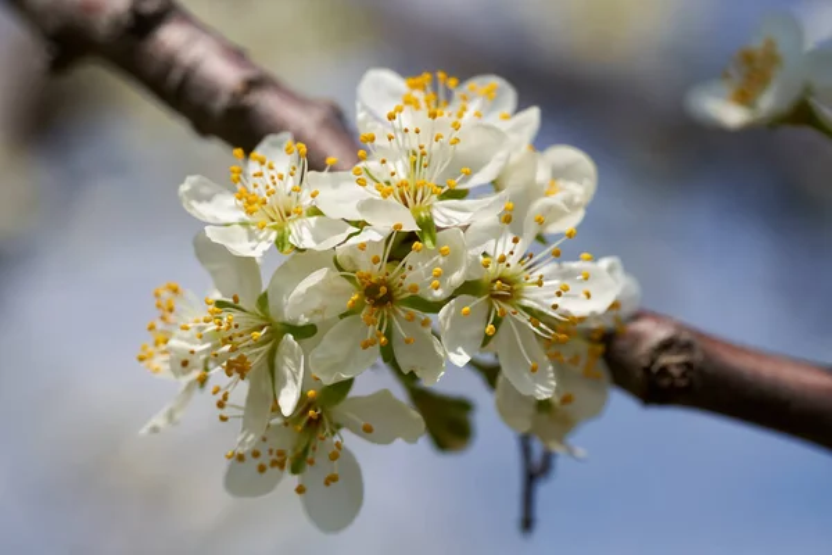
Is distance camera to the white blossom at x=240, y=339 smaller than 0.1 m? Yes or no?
No
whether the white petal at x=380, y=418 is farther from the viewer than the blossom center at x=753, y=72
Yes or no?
No
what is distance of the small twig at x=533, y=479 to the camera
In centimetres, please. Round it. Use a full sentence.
The small twig at x=533, y=479 is at a depth of 22 cm.
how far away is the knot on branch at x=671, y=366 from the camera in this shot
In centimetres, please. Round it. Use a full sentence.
The depth of the knot on branch at x=671, y=366 is 19 cm.
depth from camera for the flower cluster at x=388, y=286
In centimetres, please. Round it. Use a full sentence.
From the lens, the flower cluster at x=388, y=286 is about 17 cm away.
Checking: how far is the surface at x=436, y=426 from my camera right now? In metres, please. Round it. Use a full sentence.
Relative to the camera, the surface at x=436, y=426 sits at a depth of 0.21 m.
